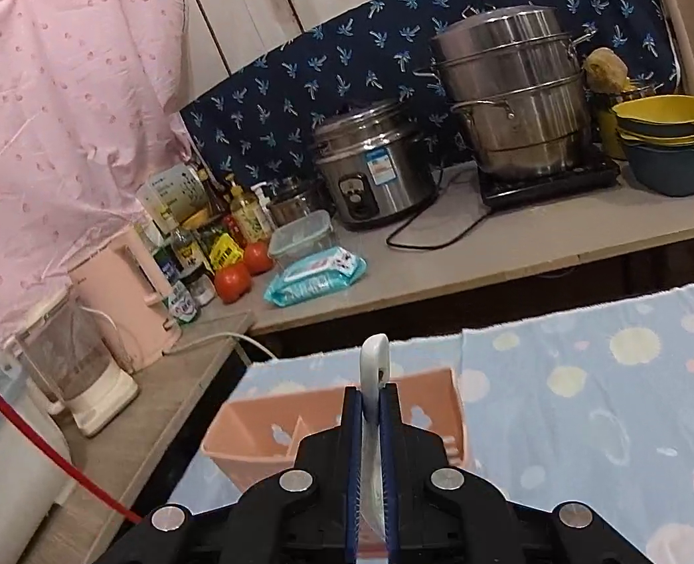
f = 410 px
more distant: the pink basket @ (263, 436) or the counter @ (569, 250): counter
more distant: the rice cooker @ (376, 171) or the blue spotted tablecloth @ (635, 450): rice cooker
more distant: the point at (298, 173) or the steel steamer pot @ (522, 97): point at (298, 173)
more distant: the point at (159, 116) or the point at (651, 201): point at (159, 116)
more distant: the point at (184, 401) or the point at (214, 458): point at (184, 401)
